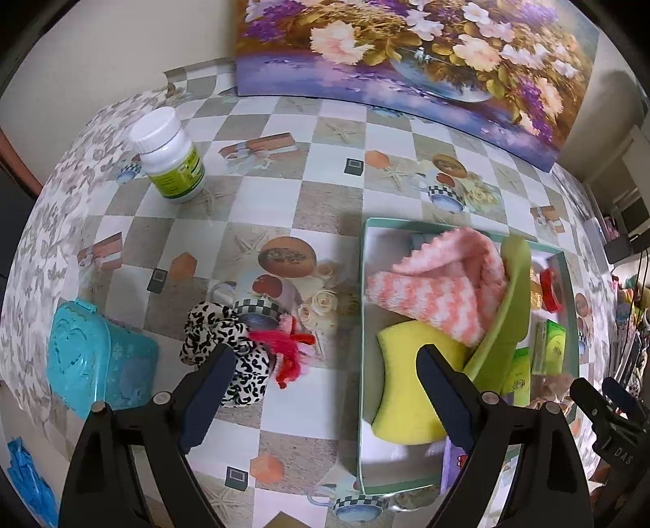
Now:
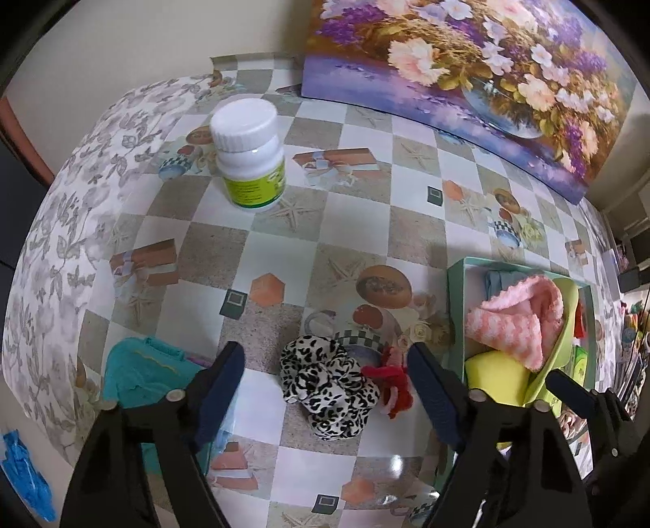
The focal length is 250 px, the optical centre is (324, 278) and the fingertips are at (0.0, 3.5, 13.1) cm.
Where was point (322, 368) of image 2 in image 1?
[204, 328]
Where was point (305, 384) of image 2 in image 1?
[192, 343]
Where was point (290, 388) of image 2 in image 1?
[182, 348]
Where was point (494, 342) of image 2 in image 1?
[403, 308]
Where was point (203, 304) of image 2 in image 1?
[136, 283]
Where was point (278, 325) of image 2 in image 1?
[188, 297]
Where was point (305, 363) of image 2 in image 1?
[195, 325]
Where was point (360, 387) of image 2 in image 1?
[247, 352]
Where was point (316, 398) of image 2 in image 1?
[199, 356]
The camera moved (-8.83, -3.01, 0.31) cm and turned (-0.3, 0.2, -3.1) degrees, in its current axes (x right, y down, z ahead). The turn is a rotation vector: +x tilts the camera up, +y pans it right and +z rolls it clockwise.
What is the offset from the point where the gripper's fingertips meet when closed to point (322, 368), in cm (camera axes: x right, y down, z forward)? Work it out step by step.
Match in image 1: (204, 328)
Lens distortion: too large to triangulate
Depth ≈ 16.2 cm
Right of the camera ≈ -0.1 cm
Down from the camera ≈ 6.1 cm
From the fingertips = (right, down, depth) - fingertips = (-0.1, 6.1, 16.2) - (0.0, 3.5, 13.1) = (-0.1, 2.6, 3.1) cm
Would closing now pinch that exact spot? no
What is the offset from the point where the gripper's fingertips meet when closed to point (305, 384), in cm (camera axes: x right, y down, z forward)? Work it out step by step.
Match in image 1: (192, 343)
Lens distortion: too large to triangulate
Depth ≈ 15.9 cm
Right of the camera ≈ -1.3 cm
Down from the camera ≈ 7.1 cm
From the fingertips = (right, down, depth) - fingertips = (-1.3, 7.1, 15.9) - (0.0, 3.5, 13.1) = (-1.3, 3.6, 2.8) cm
Would closing now pinch that exact spot? no
